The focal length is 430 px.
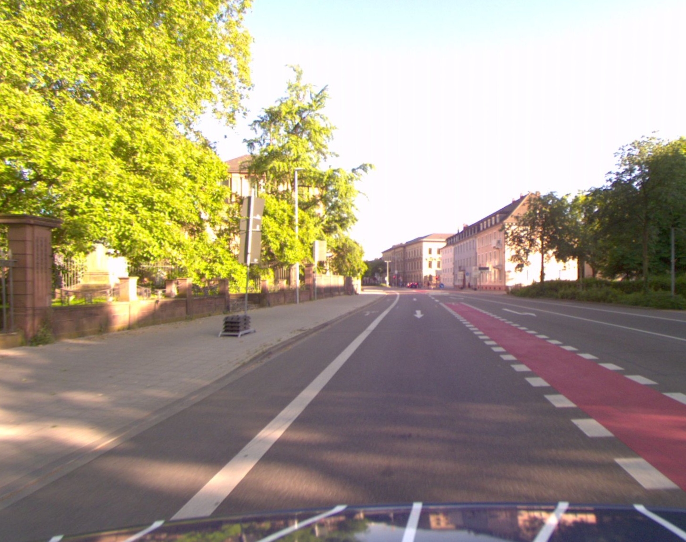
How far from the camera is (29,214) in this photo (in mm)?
13223

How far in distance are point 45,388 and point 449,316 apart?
46.7ft

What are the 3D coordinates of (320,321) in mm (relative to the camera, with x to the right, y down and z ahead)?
(-701, 1966, 16941)

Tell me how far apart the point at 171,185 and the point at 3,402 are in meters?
8.09

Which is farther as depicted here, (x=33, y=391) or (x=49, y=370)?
(x=49, y=370)

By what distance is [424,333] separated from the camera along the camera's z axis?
42.2 feet

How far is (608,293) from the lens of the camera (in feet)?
86.7

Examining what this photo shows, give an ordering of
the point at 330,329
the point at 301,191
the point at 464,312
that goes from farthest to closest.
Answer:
the point at 301,191 > the point at 464,312 > the point at 330,329

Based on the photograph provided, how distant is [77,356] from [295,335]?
5092 mm

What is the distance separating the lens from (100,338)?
40.3 feet

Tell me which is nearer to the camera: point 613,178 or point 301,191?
point 613,178

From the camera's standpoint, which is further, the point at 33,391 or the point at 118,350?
the point at 118,350

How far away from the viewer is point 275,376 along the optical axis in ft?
26.4

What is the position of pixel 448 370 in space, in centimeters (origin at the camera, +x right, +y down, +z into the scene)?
(197, 180, 754)

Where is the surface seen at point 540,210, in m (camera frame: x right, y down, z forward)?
(18.90, -5.79, 38.32)

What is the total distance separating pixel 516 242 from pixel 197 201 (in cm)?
3448

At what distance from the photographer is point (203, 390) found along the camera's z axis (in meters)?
7.33

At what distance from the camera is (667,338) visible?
32.4 feet

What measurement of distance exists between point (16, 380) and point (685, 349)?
41.7 feet

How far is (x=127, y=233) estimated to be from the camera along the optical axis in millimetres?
12106

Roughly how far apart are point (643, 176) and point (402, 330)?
55.8ft

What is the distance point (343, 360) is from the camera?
9.26 meters

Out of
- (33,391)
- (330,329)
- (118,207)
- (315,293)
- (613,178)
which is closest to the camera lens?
(33,391)
